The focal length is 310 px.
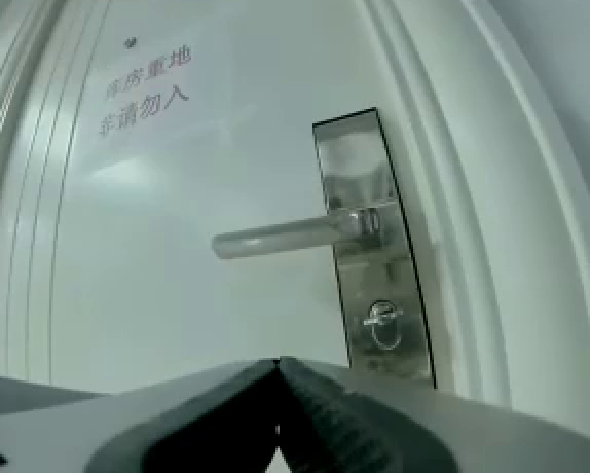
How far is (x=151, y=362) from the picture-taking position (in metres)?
0.316

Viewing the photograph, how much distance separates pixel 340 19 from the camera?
33.0 centimetres

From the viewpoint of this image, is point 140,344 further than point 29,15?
No

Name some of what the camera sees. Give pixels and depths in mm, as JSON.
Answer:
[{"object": "small metal key", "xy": [381, 323], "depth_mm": 246}, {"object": "steel lock plate", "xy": [356, 165], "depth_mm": 282}, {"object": "silver lever handle", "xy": [286, 235], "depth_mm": 236}]

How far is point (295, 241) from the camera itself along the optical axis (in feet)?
0.778

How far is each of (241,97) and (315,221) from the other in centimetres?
21.4

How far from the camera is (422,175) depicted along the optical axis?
0.800ft

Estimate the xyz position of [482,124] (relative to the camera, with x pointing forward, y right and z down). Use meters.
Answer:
(0.214, 0.147, -0.085)

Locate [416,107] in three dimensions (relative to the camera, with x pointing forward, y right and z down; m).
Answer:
(0.249, 0.107, -0.111)

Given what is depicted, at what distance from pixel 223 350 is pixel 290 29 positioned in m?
0.390

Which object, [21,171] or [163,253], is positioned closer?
[163,253]

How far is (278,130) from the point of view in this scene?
0.325m

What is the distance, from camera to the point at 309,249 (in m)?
0.288

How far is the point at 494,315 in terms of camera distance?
0.197 m

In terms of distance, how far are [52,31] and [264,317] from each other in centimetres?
104.4

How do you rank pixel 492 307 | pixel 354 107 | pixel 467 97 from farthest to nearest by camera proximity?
pixel 354 107
pixel 467 97
pixel 492 307

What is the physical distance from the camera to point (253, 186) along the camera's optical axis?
32.1 centimetres

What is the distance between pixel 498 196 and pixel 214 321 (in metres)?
0.274
